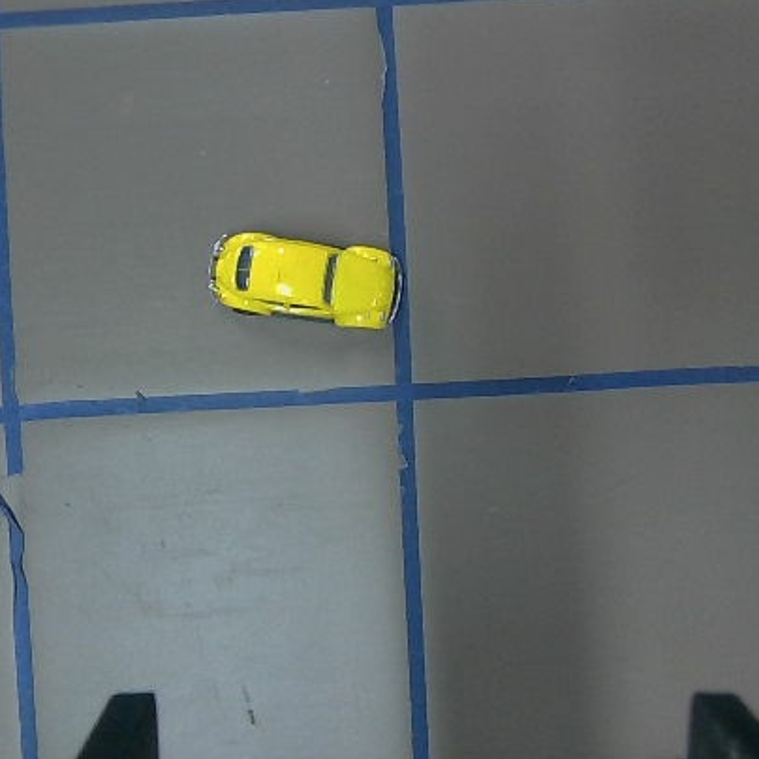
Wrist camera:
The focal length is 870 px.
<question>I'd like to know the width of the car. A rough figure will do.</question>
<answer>approx. 44 millimetres</answer>
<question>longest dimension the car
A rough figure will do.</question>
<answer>approx. 111 millimetres</answer>
